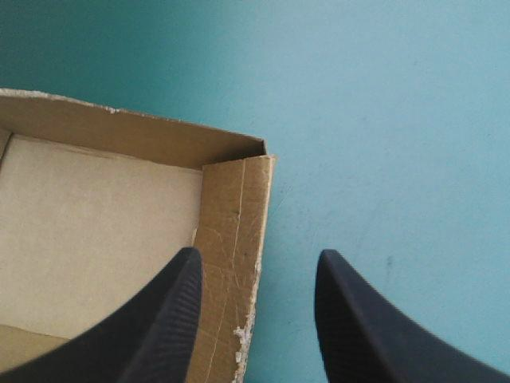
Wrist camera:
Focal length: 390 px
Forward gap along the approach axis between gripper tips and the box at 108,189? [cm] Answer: 23.7 centimetres.
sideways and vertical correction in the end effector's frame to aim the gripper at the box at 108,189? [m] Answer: Left 0.138 metres, then down 0.072 metres.
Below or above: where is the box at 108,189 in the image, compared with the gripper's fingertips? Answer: Above.
